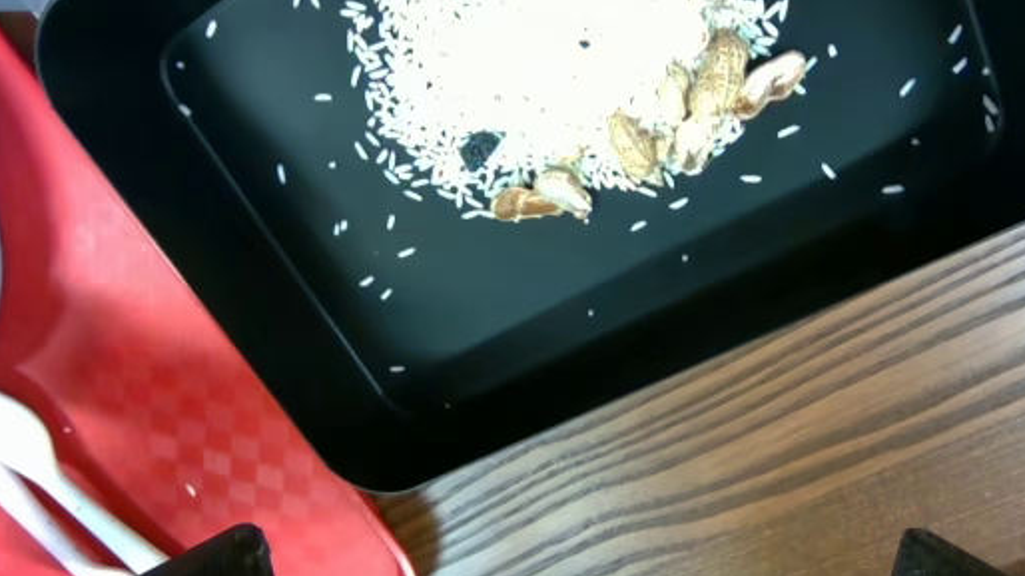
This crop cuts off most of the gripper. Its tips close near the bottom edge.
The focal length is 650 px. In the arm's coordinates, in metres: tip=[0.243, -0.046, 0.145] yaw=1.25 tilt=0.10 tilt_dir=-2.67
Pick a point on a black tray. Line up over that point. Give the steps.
Black tray: pixel (543, 313)
Spot straight below the gripper: (610, 270)
Offset right in the image: about -0.025 m
Offset up in the image: about -0.019 m
Image right, in the arm's axes = (cos(yaw), sin(yaw)) = (cos(1.25), sin(1.25)) = (0.315, 0.949)
Image up, in the arm's axes = (-sin(yaw), cos(yaw)) = (-0.949, 0.315)
Move = offset right * image right + offset up * image up = -0.025 * (0.315, 0.949) + (-0.019) * (-0.949, 0.315) = (0.010, -0.030) m
Goal = tip + move = (0.243, -0.046) + (0.010, -0.030) = (0.253, -0.076) m
Distance to move = sqrt(0.010^2 + (-0.030)^2) = 0.032 m
Lined up before the move (within 0.02 m)? 0.032 >= 0.02, so no
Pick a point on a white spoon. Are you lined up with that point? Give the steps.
White spoon: pixel (8, 439)
Spot straight below the gripper: (610, 270)
Offset right in the image: about -0.263 m
Offset up in the image: about -0.084 m
Image right, in the arm's axes = (cos(yaw), sin(yaw)) = (cos(1.25), sin(1.25)) = (0.315, 0.949)
Image up, in the arm's axes = (-sin(yaw), cos(yaw)) = (-0.949, 0.315)
Move = offset right * image right + offset up * image up = -0.263 * (0.315, 0.949) + (-0.084) * (-0.949, 0.315) = (-0.003, -0.276) m
Goal = tip + move = (0.243, -0.046) + (-0.003, -0.276) = (0.240, -0.322) m
Distance to move = sqrt((-0.003)^2 + (-0.276)^2) = 0.276 m
Lined up (within 0.02 m)? 0.276 >= 0.02, so no
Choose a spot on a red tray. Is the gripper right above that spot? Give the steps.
Red tray: pixel (110, 353)
Spot straight below the gripper: (610, 270)
Offset right in the image: about -0.211 m
Offset up in the image: about -0.045 m
Image right, in the arm's axes = (cos(yaw), sin(yaw)) = (cos(1.25), sin(1.25)) = (0.315, 0.949)
Image up, in the arm's axes = (-sin(yaw), cos(yaw)) = (-0.949, 0.315)
Move = offset right * image right + offset up * image up = -0.211 * (0.315, 0.949) + (-0.045) * (-0.949, 0.315) = (-0.024, -0.214) m
Goal = tip + move = (0.243, -0.046) + (-0.024, -0.214) = (0.219, -0.260) m
Distance to move = sqrt((-0.024)^2 + (-0.214)^2) = 0.215 m
Lined up (within 0.02 m)? 0.215 >= 0.02, so no
